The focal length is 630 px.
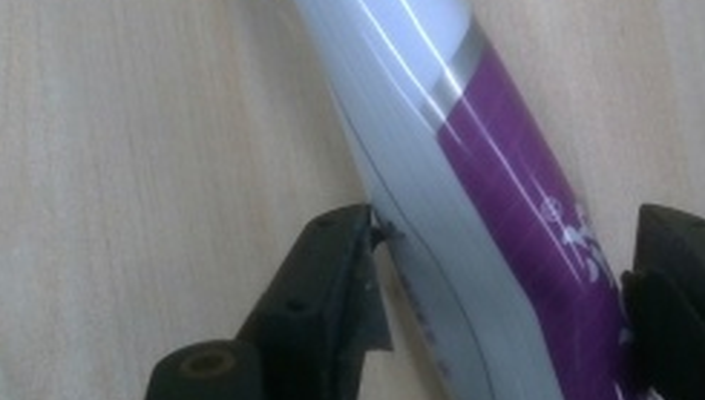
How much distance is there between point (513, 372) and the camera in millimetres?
89

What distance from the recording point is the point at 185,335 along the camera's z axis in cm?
11.7

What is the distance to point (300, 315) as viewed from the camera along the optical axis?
0.222ft

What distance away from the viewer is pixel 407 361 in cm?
11.6

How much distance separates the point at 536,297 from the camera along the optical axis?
84 millimetres

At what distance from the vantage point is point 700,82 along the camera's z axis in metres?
0.112

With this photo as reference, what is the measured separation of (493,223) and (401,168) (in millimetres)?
15

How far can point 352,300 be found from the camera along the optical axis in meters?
0.080

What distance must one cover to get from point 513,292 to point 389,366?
0.039 metres

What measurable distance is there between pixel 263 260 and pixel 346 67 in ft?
0.148

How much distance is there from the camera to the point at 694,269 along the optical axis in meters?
0.071

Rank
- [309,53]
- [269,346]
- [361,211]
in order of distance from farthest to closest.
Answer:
[309,53]
[361,211]
[269,346]

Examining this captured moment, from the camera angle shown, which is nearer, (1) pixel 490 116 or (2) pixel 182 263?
(1) pixel 490 116

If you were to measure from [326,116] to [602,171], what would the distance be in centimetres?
5.3

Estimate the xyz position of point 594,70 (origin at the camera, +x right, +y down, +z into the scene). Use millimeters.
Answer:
(46, -24, 113)

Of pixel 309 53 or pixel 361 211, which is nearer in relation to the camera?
pixel 361 211

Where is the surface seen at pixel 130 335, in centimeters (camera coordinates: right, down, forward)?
(-3.9, 2.4, 11.8)

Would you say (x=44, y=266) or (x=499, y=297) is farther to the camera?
(x=44, y=266)

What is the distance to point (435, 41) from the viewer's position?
79 mm

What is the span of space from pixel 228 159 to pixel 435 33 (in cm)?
5.0

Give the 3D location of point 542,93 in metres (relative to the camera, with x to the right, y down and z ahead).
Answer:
(0.036, -0.020, 0.113)

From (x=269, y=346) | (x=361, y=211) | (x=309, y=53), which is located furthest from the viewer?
(x=309, y=53)

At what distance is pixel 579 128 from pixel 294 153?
2.09 inches
